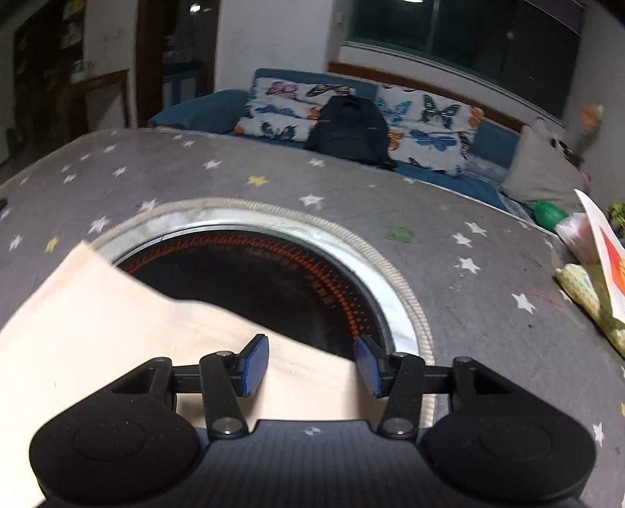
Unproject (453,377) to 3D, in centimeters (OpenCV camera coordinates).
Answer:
(4.4, 3.4, 8.0)

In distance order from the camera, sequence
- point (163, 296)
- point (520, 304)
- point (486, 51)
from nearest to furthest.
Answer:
point (163, 296), point (520, 304), point (486, 51)

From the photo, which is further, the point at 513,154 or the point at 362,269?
the point at 513,154

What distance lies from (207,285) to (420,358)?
0.538ft

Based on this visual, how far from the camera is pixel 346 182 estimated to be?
0.360 metres

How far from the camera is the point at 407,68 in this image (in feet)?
5.833

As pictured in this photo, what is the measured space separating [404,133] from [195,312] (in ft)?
5.138

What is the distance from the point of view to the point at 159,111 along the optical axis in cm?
218.6

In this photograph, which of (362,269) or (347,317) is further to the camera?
(362,269)

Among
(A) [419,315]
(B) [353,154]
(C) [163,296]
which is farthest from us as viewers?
(B) [353,154]

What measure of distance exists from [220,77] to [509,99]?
7.496 ft

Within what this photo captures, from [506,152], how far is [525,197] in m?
0.313

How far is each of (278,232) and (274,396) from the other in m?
0.160

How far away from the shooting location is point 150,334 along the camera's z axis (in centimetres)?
16.0

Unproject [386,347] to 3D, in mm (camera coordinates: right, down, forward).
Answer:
(49, 51, 187)

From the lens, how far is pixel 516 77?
1598 millimetres

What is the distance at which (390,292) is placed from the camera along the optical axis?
224mm

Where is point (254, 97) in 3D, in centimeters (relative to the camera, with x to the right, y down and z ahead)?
(-35.3, -103.7, 149.0)

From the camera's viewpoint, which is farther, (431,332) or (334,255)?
(334,255)

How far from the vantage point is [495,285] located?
0.813ft

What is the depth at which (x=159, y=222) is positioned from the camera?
0.837ft

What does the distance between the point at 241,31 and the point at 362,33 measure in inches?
40.43

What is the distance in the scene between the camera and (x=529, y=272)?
0.900 ft
